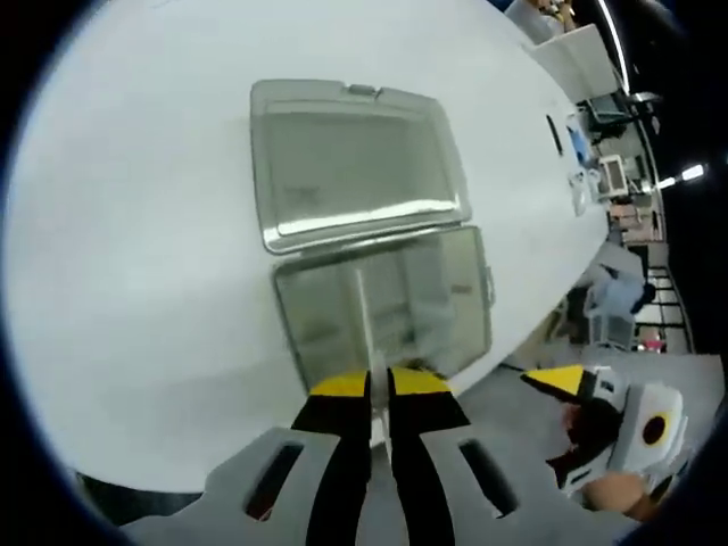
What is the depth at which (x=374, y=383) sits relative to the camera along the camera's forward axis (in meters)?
0.101

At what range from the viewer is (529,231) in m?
0.322

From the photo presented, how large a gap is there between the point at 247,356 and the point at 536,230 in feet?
1.397

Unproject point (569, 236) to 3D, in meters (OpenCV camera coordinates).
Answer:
(0.470, -0.071, 0.440)

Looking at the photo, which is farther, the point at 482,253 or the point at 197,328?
the point at 482,253

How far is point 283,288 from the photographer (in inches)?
6.32

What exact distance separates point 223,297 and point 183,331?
42mm

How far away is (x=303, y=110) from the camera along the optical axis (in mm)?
145

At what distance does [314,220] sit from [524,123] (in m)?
0.471

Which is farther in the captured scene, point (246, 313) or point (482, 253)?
point (482, 253)

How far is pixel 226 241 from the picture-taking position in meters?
0.142

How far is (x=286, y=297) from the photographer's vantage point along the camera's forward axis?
0.528 ft

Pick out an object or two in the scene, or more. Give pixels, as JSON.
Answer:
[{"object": "clear case", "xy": [393, 307]}]

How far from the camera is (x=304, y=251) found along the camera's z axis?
5.08 inches

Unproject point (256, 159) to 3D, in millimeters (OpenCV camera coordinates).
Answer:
(-68, -60, 117)

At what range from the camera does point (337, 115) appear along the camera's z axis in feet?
0.537

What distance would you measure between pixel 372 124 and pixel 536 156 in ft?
1.229
